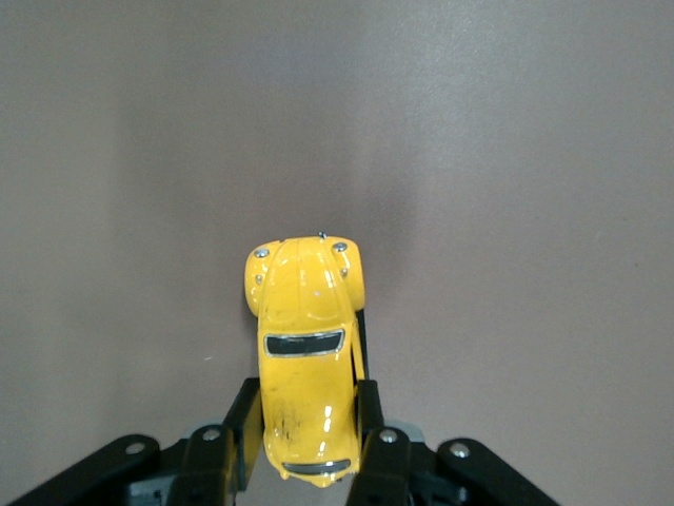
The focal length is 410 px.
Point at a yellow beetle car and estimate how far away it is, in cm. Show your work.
Location: (305, 289)
Edge pixels: (298, 238), (329, 484)
Apparent span = √((329 - 298)² + (484 - 238)²) = 248 px
True span ≈ 9.1 cm
Depth = focal length × true span / apparent span = 410 × 9.1 / 248 = 15.0 cm
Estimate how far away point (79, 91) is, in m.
0.184
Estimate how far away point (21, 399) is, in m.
0.195
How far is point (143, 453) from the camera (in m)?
0.107
